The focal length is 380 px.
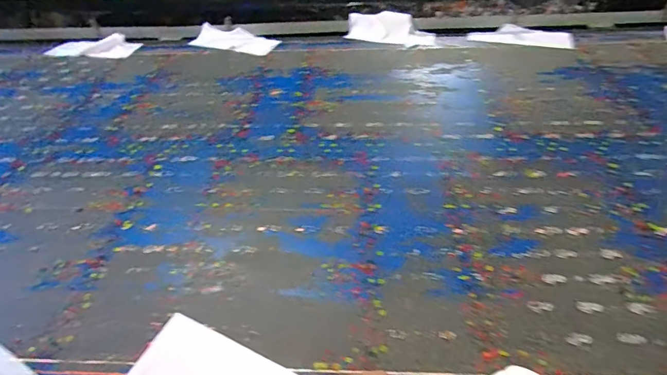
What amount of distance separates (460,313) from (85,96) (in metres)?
1.27

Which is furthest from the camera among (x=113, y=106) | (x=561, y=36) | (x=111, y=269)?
(x=561, y=36)

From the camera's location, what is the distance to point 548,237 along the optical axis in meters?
0.69

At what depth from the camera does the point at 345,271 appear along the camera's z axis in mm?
666

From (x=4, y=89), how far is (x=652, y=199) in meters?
1.87

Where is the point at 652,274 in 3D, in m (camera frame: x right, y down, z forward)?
(0.539, 0.146, 0.636)

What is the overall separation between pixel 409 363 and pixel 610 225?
472 mm

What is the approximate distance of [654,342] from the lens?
0.56 metres

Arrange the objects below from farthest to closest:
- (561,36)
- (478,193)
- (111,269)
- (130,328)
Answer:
(561,36), (478,193), (111,269), (130,328)

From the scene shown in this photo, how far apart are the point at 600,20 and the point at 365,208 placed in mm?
1221

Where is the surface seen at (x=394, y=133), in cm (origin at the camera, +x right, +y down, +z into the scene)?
(15.2, -13.6, 94.0)

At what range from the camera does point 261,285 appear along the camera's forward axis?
649 millimetres

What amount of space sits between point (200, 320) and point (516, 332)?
0.50 metres

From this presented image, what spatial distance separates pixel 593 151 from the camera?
2.804ft

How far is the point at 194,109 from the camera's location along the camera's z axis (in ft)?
3.46

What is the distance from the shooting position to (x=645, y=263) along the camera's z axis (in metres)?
0.65

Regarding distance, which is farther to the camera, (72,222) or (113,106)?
(113,106)

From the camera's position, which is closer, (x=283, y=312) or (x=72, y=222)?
(x=283, y=312)

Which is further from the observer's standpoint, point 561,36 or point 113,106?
point 561,36

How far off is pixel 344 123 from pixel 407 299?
50.6cm

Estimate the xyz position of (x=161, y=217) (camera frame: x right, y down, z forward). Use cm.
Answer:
(-34.9, 6.1, 76.3)

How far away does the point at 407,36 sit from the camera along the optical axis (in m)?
1.30

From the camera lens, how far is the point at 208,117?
3.361 feet
